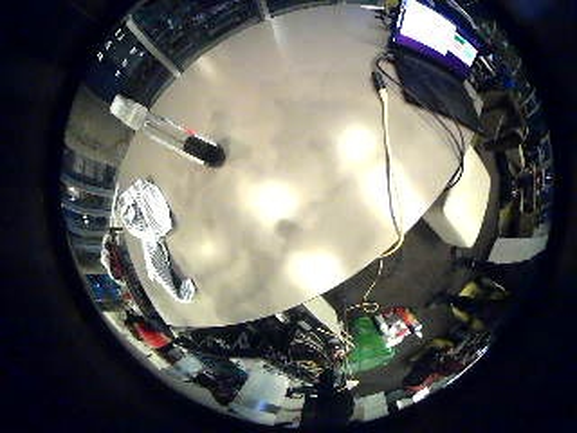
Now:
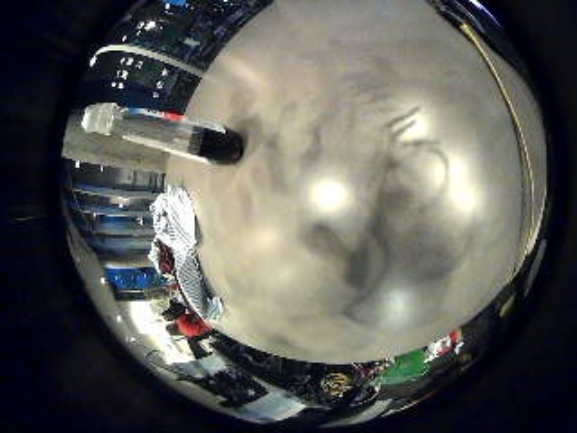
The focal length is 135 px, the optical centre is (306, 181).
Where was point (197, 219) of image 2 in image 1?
[171, 211]
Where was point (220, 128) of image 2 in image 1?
[214, 144]
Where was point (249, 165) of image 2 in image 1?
[228, 172]
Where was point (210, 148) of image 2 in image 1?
[209, 156]
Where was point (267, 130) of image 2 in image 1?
[243, 149]
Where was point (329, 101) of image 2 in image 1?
[279, 141]
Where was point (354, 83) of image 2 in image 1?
[293, 133]
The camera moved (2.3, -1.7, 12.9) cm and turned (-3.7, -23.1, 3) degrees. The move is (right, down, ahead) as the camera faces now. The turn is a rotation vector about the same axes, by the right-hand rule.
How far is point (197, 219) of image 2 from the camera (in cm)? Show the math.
Match in image 1: (171, 211)
Lens distortion: too large to triangulate
Depth by eye ≈ 24.8 cm
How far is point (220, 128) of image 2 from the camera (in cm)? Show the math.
Match in image 1: (214, 144)
Lens distortion: too large to triangulate
Depth by eye ≈ 13.8 cm
